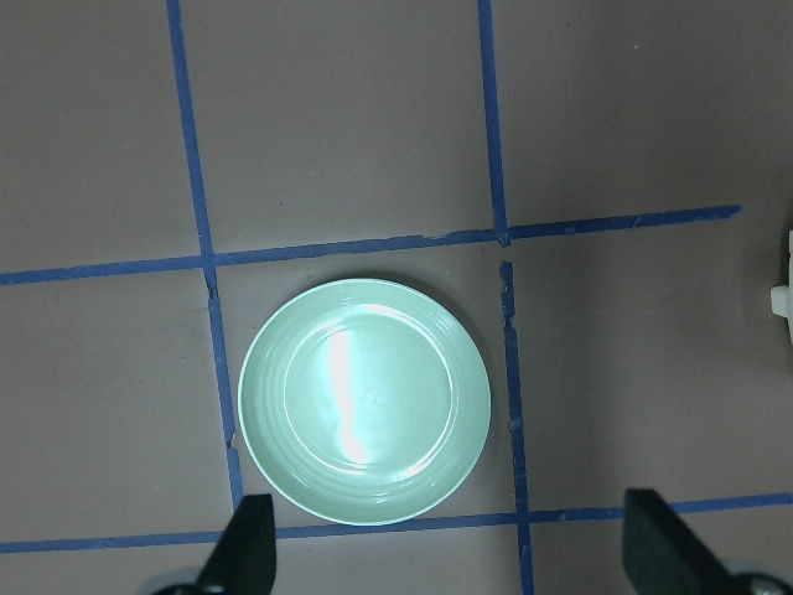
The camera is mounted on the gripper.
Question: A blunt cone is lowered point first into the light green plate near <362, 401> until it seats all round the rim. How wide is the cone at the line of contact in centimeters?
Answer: 19

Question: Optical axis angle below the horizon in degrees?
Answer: 82

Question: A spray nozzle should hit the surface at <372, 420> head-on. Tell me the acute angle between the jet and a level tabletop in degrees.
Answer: 89

